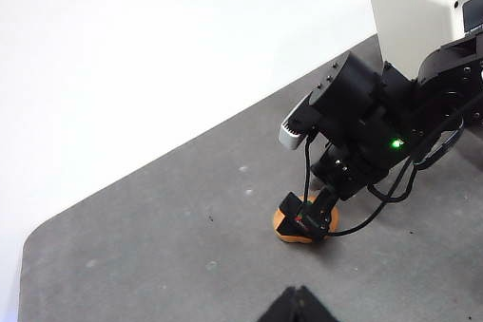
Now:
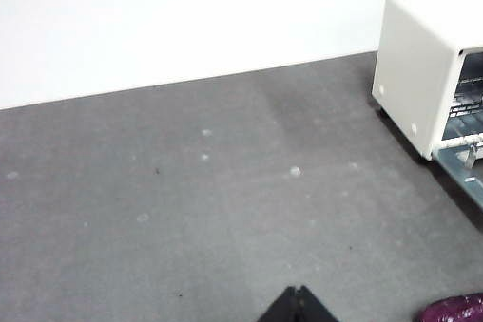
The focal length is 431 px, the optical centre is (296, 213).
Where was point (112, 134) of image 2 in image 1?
[163, 198]
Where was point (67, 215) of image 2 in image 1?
[146, 283]
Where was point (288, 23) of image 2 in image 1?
[285, 40]
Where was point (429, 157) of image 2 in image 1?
hidden
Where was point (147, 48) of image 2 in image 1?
[169, 112]
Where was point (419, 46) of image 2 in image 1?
[414, 14]
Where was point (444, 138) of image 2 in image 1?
hidden
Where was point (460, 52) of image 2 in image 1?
[455, 4]
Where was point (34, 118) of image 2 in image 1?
[95, 207]
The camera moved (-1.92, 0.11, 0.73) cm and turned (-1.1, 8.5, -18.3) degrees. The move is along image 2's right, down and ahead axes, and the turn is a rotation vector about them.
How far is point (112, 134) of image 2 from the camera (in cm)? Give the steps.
Match in image 1: (163, 198)
Lens distortion: small
Without the rotation = (163, 198) rotated by (1.1, -8.5, 18.3) degrees = (104, 135)
Disparity in x = 104 − 112 = -8 px, too small to triangulate
Estimated depth ≈ 73.1 cm
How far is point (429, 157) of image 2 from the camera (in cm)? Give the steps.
Match in image 1: hidden, so can't triangulate
Estimated depth ≈ 64.8 cm
